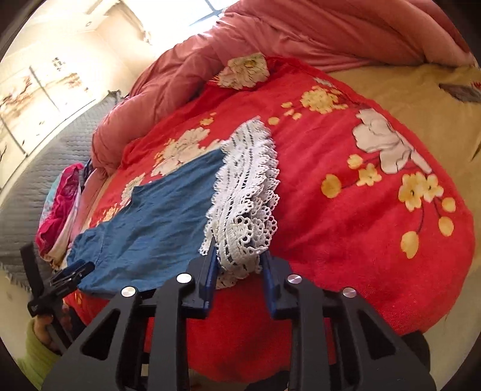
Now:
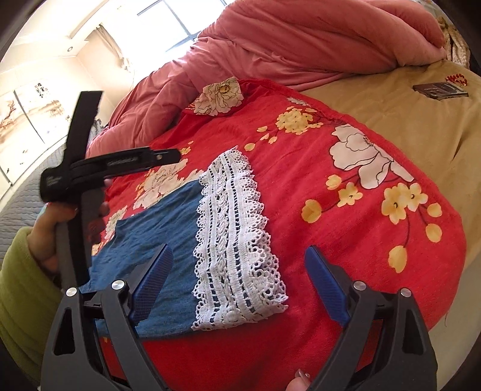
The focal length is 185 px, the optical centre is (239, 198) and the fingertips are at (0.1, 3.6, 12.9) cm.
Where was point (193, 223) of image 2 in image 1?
[210, 187]
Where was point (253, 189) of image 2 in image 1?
[271, 157]
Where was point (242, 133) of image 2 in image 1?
[266, 107]
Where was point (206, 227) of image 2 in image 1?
[222, 190]
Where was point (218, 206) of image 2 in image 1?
[235, 172]
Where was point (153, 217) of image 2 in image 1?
[171, 183]
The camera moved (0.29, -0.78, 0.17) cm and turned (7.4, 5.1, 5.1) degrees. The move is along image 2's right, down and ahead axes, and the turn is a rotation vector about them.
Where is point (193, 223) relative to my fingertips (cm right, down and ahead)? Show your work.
In image 1: (210, 187)
Lens distortion: small
Corrected for the turn = (210, 187) rotated by (-7.4, -5.1, -5.1) degrees = (193, 214)
Shift in y = 214 - 223 = -9 px, too small to triangulate
Depth ≈ 19.9 cm
Right of the camera = (x - centre x) · depth / focal length = (193 - 239) · 19.9 / 185 = -4.9 cm
Down from the camera = (y - centre y) · depth / focal length = (223 - 198) · 19.9 / 185 = 2.7 cm
Offset = (right, down, depth) - fingertips = (-4.9, 2.7, 19.9) - (0.1, 3.6, 12.9) = (-5.0, -0.9, 7.0) cm
Between the fingers? no
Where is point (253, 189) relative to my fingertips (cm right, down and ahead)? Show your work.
In image 1: (271, 157)
Lens distortion: small
Corrected for the turn = (271, 157) rotated by (-7.4, -5.1, -5.1) degrees = (251, 180)
Shift in y = 180 - 189 = -9 px, too small to triangulate
Depth ≈ 18.0 cm
Right of the camera = (x - centre x) · depth / focal length = (253 - 239) · 18.0 / 185 = 1.4 cm
Down from the camera = (y - centre y) · depth / focal length = (189 - 198) · 18.0 / 185 = -0.9 cm
Offset = (right, down, depth) - fingertips = (1.4, -0.9, 18.0) - (0.1, 3.6, 12.9) = (1.3, -4.5, 5.1) cm
Between the fingers? no
